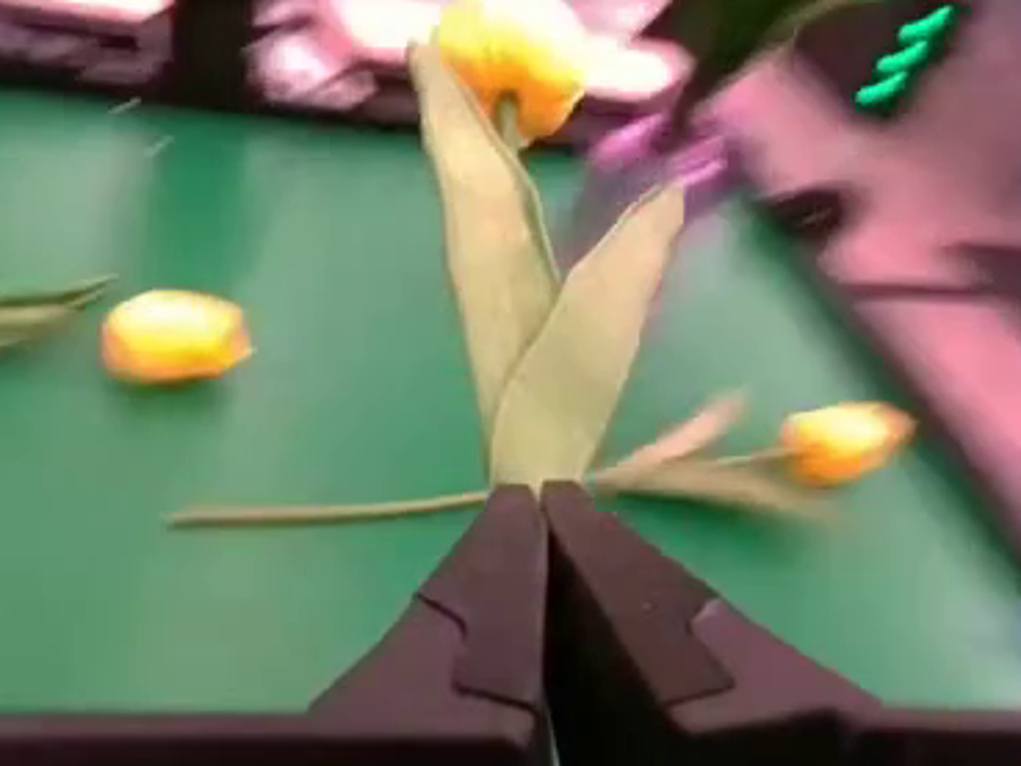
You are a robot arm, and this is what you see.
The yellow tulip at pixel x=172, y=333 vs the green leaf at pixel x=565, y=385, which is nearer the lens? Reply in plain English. Between the yellow tulip at pixel x=172, y=333 and the green leaf at pixel x=565, y=385, the lens is nearest to the green leaf.
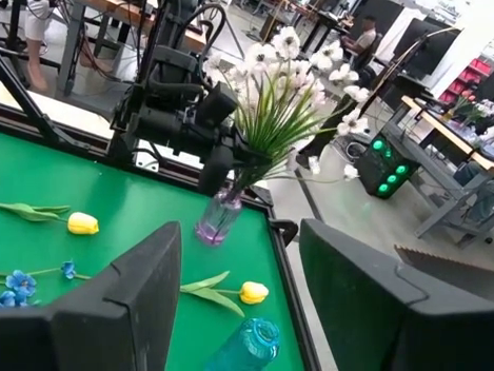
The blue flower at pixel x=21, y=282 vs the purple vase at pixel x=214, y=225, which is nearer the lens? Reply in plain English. Between the blue flower at pixel x=21, y=282 and the purple vase at pixel x=214, y=225, the lens is nearest to the blue flower.
